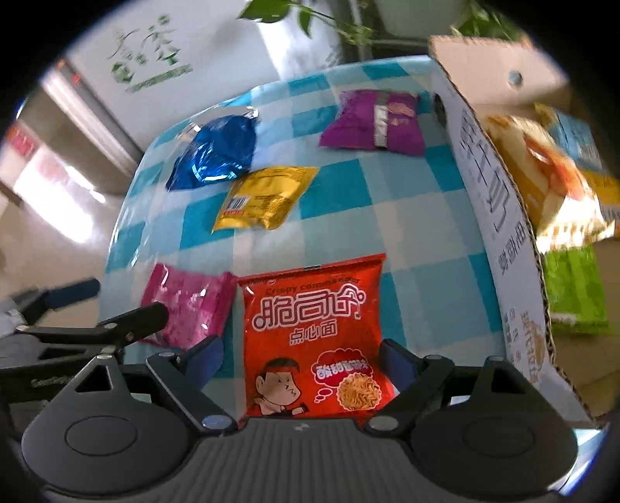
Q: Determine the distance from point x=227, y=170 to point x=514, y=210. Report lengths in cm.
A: 22.0 centimetres
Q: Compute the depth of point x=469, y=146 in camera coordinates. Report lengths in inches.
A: 6.4 inches
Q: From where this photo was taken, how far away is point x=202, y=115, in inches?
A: 12.1 inches
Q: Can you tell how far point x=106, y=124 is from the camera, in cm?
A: 58.7 centimetres
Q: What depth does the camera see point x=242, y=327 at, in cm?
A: 19.3 centimetres
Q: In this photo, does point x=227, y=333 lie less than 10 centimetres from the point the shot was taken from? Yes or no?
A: no
